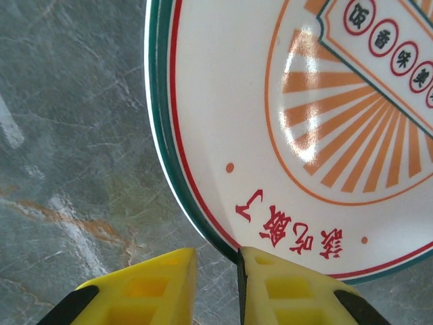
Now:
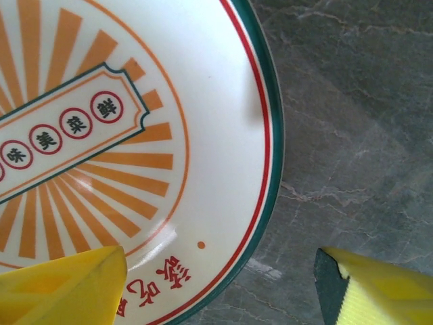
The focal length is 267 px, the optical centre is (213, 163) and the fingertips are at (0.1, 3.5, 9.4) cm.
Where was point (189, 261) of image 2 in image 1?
[347, 244]
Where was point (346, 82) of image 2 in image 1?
out of view
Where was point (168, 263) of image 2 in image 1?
[334, 233]
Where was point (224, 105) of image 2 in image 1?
out of view
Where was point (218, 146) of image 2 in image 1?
out of view
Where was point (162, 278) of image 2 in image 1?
[320, 240]
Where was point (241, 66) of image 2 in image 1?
out of view
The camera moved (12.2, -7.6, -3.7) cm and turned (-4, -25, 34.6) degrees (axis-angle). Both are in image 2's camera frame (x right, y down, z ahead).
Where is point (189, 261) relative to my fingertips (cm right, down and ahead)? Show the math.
Same point in image 1: (347, 244)
Lens distortion: small
With the camera's turn undone = (347, 244) rotated by (4, 25, -34.6) degrees = (574, 81)
Parallax in x = 574 - 189 = 385 px
Pixels from centre = 574 - 213 = 361 px
Depth = (focal length · move right - pixels from centre · move ahead) / parallax = (267 · 12.2 - 361 · (-3.7)) / 385 = (3257.4 - (-1335.7)) / 385 = 4593.1 / 385 = 11.9 cm
Right of the camera = (x - centre x) · depth / focal length = (189 - 213) · 11.9 / 267 = -1.1 cm
Down from the camera = (y - centre y) · depth / focal length = (261 - 163) · 11.9 / 267 = 4.4 cm
Offset = (right, down, depth) - fingertips = (-1.1, 4.4, 11.9) - (0.1, 3.5, 9.4) = (-1.2, 0.9, 2.5) cm
Between the fingers? no
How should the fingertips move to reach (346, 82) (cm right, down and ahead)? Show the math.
Same point in image 1: out of view, so can't triangulate
Estimated depth ≈ 10.4 cm
Right of the camera = (x - centre x) · depth / focal length = (346 - 213) · 10.4 / 267 = 5.2 cm
Down from the camera = (y - centre y) · depth / focal length = (82 - 163) · 10.4 / 267 = -3.2 cm
Offset = (right, down, depth) - fingertips = (5.2, -3.2, 10.4) - (0.1, 3.5, 9.4) = (5.1, -6.7, 1.0) cm
Between the fingers? no
